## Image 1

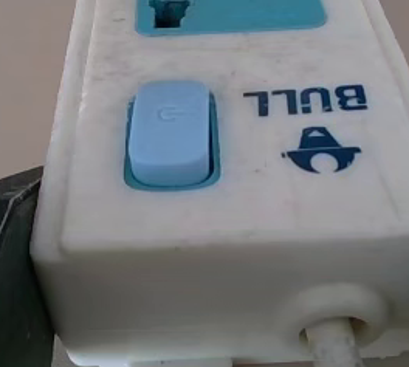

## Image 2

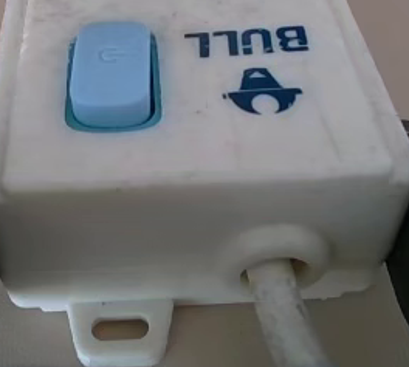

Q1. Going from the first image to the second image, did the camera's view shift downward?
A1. yes

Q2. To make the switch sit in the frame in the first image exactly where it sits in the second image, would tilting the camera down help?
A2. yes

